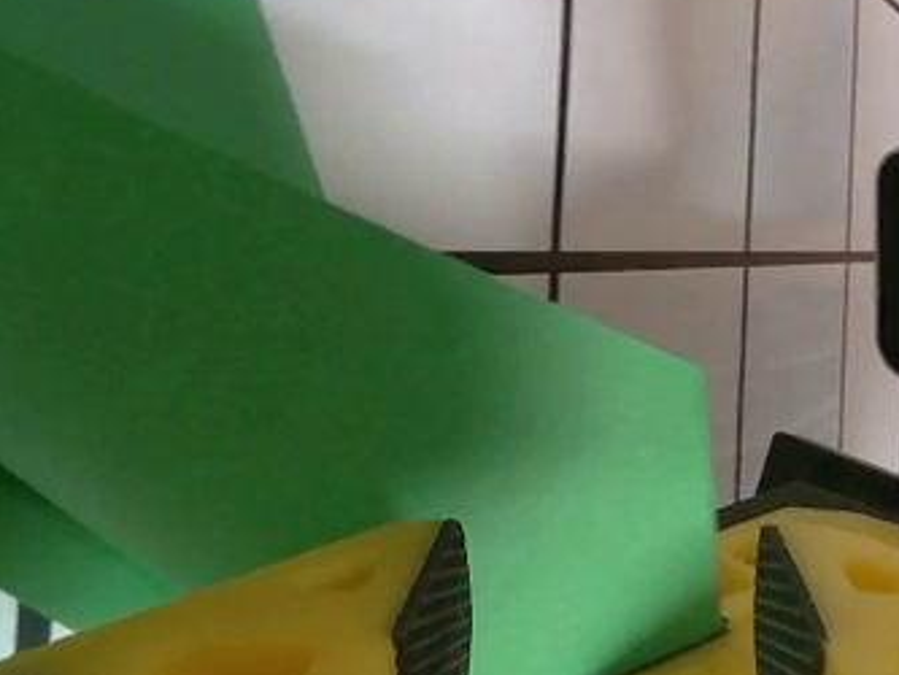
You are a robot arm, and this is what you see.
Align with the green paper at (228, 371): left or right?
left
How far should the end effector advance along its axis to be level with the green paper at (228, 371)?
1.0 cm
